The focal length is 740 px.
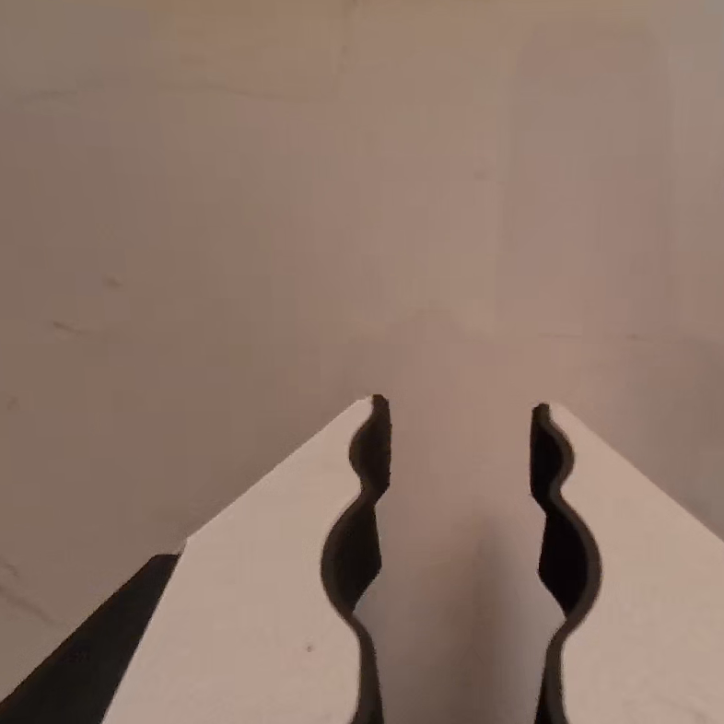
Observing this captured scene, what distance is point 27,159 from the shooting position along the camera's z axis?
0.754 feet

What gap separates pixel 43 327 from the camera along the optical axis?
19.9 cm

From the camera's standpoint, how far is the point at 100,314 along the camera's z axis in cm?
20.1

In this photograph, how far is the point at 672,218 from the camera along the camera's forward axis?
0.716 ft

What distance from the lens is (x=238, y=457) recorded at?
17.8 centimetres
